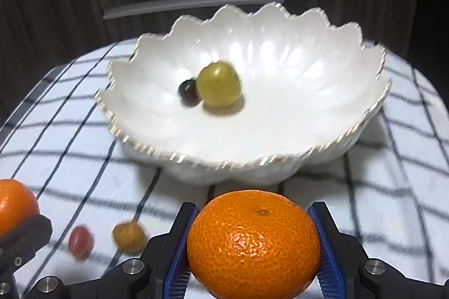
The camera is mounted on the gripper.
* **the yellow-green fruit at column 217, row 82 grip opening:** 0.043 m
* **deeper object, the cloth vs the white scalloped bowl:** the white scalloped bowl
